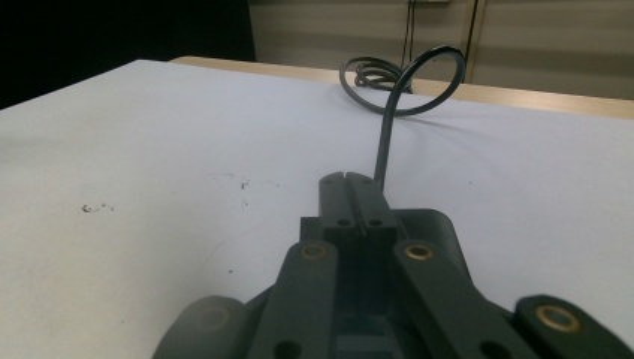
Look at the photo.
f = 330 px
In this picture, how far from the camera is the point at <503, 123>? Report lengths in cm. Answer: 30.9 cm
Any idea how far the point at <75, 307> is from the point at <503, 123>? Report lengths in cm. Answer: 36.4 cm
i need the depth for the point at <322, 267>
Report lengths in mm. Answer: 67 mm
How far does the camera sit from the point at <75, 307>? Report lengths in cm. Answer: 18.9 cm
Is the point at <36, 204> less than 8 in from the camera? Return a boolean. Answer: false
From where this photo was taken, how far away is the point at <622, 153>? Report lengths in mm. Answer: 253 mm
